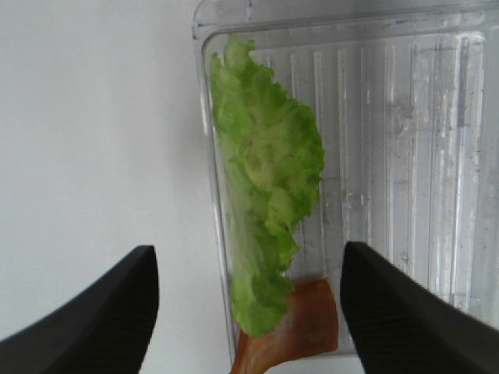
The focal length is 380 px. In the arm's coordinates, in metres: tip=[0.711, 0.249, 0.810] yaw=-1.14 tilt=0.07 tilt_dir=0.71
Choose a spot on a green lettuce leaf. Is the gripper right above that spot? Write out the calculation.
Green lettuce leaf: at (269, 138)
Spot straight below the gripper: (247, 265)
Offset right in the picture ≈ 0.009 m
Offset up in the picture ≈ 0.029 m
Picture right, in the arm's axes = (cos(yaw), sin(yaw)) = (cos(-1.14), sin(-1.14)) = (0.418, -0.909)
Picture up, in the arm's axes = (-sin(yaw), cos(yaw)) = (0.909, 0.418)
Move = offset right × picture right + offset up × picture up = 0.009 × (0.418, -0.909) + 0.029 × (0.909, 0.418) = (0.030, 0.004) m
Target = tip + move = (0.711, 0.249) + (0.030, 0.004) = (0.741, 0.253) m
Length of the move = √(0.030² + 0.004²) = 0.030 m
Lined up (within 0.02 m)? 0.030 ≥ 0.02, so no
